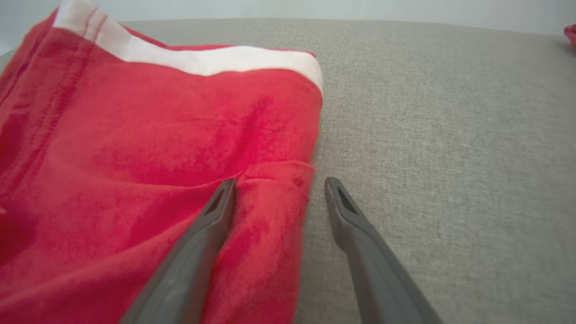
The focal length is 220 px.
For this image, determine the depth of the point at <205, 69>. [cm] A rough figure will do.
The picture puts the point at <205, 69> at a depth of 12 centimetres.
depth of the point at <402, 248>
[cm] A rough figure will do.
The point at <402, 248> lies at roughly 10 centimetres from the camera.
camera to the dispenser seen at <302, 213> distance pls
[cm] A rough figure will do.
I can't find the dispenser in this picture.
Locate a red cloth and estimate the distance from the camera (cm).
<149, 149>, 10 centimetres
